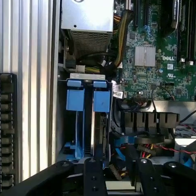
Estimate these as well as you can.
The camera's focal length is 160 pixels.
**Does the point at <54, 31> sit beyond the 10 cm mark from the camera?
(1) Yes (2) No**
1

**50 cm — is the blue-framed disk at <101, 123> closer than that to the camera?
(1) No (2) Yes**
2

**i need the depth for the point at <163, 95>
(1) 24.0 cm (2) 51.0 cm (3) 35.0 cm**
3

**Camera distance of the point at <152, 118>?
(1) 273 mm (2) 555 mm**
1

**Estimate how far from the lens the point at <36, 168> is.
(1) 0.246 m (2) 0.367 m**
2

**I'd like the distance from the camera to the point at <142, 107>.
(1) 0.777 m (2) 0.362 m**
2

